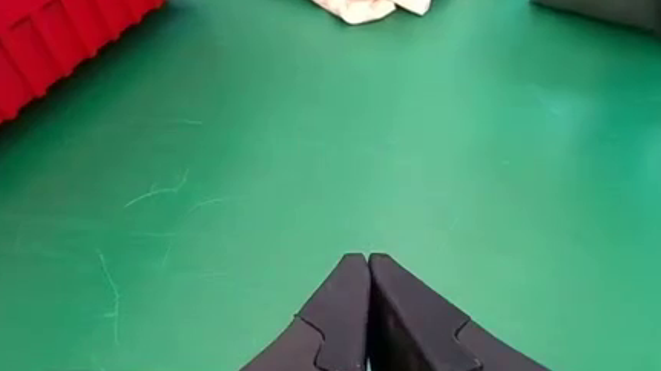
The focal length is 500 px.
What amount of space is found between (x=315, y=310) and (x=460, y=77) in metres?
0.38

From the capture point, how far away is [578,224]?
31.3 cm

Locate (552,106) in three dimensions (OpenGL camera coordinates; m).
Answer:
(0.171, 0.061, -0.390)

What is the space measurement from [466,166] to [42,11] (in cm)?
36.2

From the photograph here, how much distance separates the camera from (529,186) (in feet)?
1.11

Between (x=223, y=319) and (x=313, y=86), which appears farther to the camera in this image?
(x=313, y=86)

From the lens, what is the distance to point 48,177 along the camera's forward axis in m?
0.39

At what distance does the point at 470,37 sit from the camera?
0.46 meters

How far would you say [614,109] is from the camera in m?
0.38

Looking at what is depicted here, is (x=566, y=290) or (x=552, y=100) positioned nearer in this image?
(x=566, y=290)

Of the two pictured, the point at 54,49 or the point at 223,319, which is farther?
the point at 54,49

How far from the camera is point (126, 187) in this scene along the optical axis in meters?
0.37

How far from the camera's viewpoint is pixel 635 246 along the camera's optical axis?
0.984 feet

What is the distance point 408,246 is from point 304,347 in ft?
0.83

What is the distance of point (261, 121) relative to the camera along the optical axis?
0.41 meters

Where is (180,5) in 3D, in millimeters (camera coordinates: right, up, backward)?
(-172, 206, -559)

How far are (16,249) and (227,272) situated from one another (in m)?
0.16

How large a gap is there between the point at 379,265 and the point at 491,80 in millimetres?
356

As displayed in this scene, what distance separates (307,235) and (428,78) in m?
0.19

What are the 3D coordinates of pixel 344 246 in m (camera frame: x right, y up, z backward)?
(0.008, -0.039, -0.316)

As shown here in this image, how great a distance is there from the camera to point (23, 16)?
385 mm
